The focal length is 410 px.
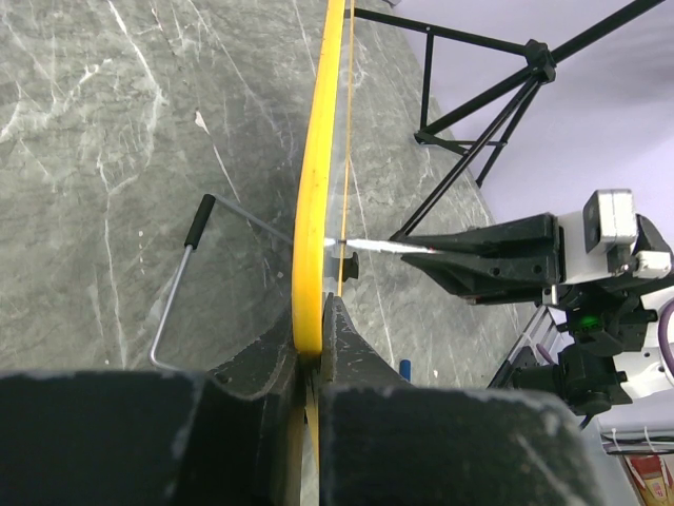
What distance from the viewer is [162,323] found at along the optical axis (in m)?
0.29

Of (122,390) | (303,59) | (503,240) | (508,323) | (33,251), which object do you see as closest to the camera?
(122,390)

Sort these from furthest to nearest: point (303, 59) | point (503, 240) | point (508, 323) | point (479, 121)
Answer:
point (479, 121) > point (508, 323) > point (303, 59) > point (503, 240)

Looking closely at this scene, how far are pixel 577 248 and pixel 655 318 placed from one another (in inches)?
5.98

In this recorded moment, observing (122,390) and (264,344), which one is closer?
(122,390)

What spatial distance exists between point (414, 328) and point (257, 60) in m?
0.37

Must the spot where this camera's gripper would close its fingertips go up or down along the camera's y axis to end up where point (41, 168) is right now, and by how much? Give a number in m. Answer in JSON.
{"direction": "up", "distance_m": 0.076}

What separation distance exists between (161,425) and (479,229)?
362mm

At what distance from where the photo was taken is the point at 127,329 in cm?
27.5

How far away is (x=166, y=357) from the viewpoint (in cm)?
28.7

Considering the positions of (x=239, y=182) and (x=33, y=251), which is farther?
(x=239, y=182)

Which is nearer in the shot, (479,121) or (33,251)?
(33,251)

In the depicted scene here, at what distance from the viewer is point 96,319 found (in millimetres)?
264

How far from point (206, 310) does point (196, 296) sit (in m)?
0.01

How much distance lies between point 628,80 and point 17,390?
890 mm

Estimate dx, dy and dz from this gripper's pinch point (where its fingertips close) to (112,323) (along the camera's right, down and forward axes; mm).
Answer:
(-141, 27, 120)

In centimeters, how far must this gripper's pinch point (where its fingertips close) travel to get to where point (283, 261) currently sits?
24.9

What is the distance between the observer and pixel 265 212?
402mm

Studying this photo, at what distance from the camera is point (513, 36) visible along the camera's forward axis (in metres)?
0.77

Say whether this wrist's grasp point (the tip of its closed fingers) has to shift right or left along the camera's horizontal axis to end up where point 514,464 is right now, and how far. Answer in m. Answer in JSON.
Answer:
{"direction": "right", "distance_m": 0.019}

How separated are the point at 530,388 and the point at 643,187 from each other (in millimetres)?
419

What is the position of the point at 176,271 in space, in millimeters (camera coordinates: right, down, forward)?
(-122, 12, 315)

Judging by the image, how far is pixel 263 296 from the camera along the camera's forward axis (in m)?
0.36

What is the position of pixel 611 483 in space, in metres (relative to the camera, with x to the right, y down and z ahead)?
(0.519, 0.428, 0.768)

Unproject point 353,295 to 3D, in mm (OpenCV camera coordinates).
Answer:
(19, 43, 448)

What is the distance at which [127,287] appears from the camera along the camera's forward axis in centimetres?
28.5

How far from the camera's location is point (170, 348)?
11.43 inches
